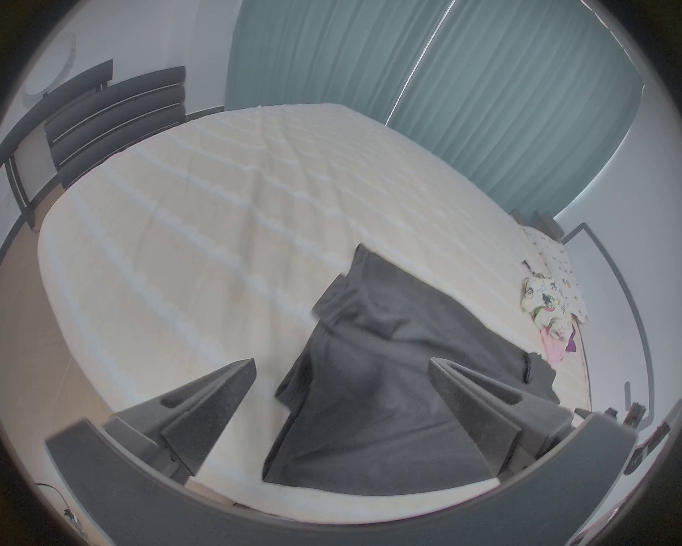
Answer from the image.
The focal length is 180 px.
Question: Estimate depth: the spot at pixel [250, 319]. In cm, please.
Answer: 15.2 centimetres

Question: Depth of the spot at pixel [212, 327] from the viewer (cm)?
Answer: 13.6 centimetres

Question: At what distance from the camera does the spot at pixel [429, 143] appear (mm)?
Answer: 1149 millimetres

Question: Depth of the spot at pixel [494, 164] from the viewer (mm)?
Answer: 1036 millimetres

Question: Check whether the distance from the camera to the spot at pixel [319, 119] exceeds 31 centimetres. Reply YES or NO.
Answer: YES

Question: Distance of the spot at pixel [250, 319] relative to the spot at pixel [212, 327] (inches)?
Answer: 1.4 inches

